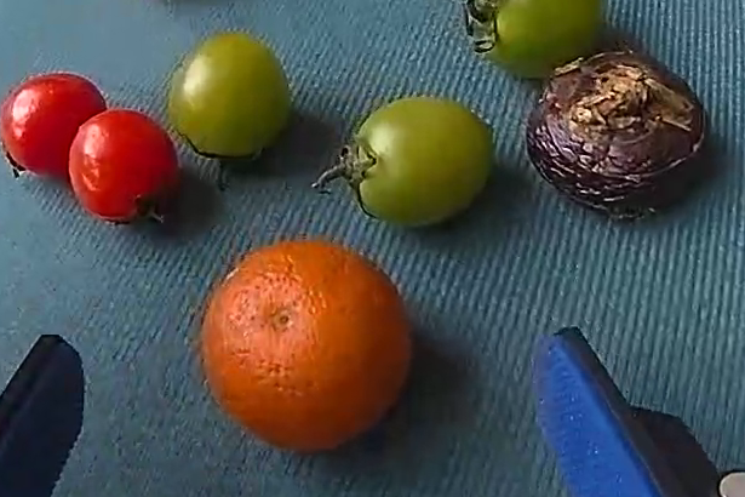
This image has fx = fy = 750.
1. If this photo were rotated 90 degrees counterclockwise, would the orange mandarin at (x=305, y=343) be above or below the dark purple fruit at (x=617, y=133)?
below
2. Suppose a calibration error shifted a marker from the dark purple fruit at (x=617, y=133) to the orange mandarin at (x=305, y=343). In which direction is the shift, right or left?
left
